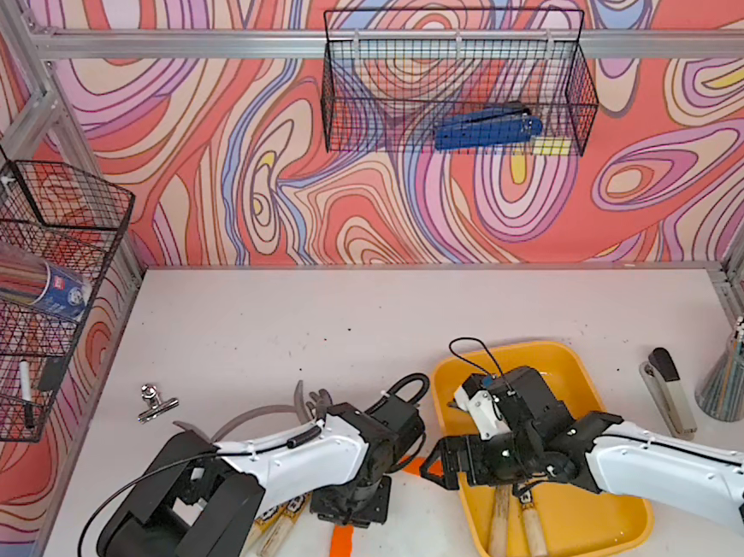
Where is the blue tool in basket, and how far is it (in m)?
(518, 122), 0.881 m
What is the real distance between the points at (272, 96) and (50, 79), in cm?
32.3
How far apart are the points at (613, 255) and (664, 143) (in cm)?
25.9
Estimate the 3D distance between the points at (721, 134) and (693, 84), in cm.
11.6
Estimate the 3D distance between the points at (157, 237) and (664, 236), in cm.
98.9
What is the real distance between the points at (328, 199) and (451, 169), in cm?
23.1
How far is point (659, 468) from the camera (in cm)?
57.1
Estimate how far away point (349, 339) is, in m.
1.120
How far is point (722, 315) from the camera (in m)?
1.162
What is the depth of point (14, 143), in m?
0.858
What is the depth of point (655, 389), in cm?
104.1
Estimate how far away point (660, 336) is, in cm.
113.1
